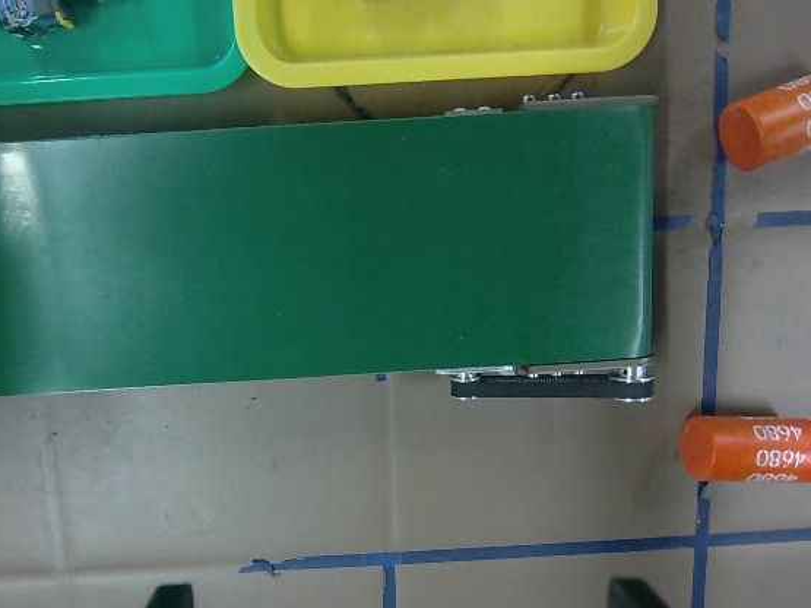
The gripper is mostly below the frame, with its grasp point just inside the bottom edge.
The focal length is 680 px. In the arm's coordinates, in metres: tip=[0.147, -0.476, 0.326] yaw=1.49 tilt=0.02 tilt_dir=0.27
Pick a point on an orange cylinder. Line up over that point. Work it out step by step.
Orange cylinder: pixel (763, 127)
Going straight down, the gripper lands at: (361, 379)
Offset right in the picture ≈ 0.259 m
Offset up in the picture ≈ 0.165 m
Picture right, in the arm's axes = (cos(yaw), sin(yaw)) = (cos(1.49), sin(1.49)) = (0.081, 0.997)
Picture up, in the arm's axes = (-sin(yaw), cos(yaw)) = (-0.997, 0.081)
Move = offset right × picture right + offset up × picture up = 0.259 × (0.081, 0.997) + 0.165 × (-0.997, 0.081) = (-0.144, 0.272) m
Goal = tip + move = (0.147, -0.476) + (-0.144, 0.272) = (0.003, -0.204) m
Length of the move = √((-0.144)² + 0.272²) = 0.308 m
Already lined up (within 0.02 m)? 0.308 ≥ 0.02, so no
